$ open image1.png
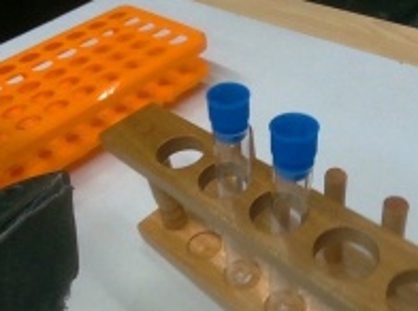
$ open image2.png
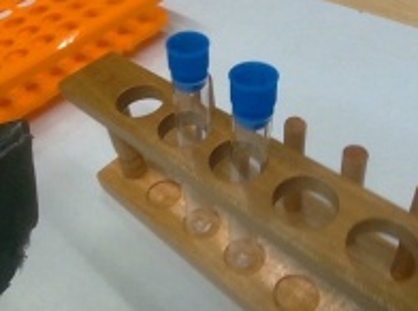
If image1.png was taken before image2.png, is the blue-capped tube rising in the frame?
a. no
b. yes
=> b.
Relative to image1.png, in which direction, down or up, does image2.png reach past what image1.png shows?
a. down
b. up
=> a.
